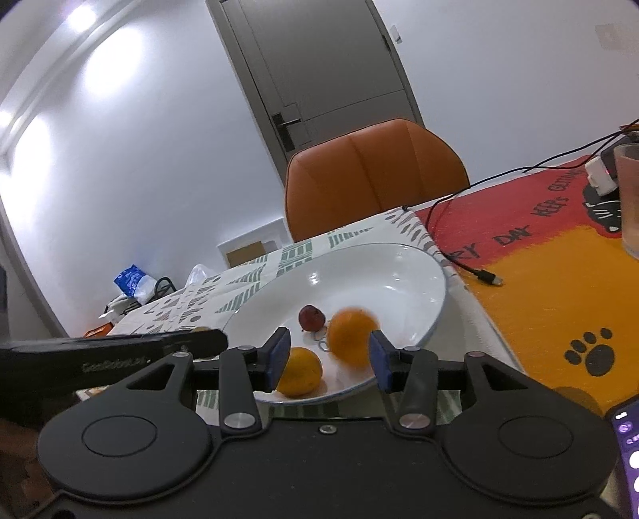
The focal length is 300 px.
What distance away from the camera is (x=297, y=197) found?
2.331 ft

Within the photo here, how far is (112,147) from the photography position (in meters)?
1.50

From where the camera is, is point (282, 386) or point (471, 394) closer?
point (471, 394)

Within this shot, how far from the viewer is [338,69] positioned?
1.42 meters

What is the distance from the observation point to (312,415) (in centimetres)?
19.3

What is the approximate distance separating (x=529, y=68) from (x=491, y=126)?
373 millimetres

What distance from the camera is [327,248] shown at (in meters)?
0.46

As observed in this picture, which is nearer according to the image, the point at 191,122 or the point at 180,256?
the point at 191,122

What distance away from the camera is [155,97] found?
55.33 inches

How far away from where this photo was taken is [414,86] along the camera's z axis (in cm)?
139.2

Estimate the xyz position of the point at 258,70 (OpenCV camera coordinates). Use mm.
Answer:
(-396, -1095, 1400)

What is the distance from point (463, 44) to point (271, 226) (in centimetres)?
139.4

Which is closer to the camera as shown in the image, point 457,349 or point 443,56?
point 457,349

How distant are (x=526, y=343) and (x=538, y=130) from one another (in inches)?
31.55

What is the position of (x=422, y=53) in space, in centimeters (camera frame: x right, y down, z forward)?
(44.2, -99.3, 109.8)

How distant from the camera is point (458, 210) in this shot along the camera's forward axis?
0.42m

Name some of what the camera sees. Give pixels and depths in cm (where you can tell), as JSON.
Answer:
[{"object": "orange", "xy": [300, 371], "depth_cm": 19.3}, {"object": "phone", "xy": [627, 451]}, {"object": "small red fruit", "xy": [312, 318], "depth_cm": 26.9}, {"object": "white plate", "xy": [435, 280], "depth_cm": 22.3}]

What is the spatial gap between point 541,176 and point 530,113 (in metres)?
0.42
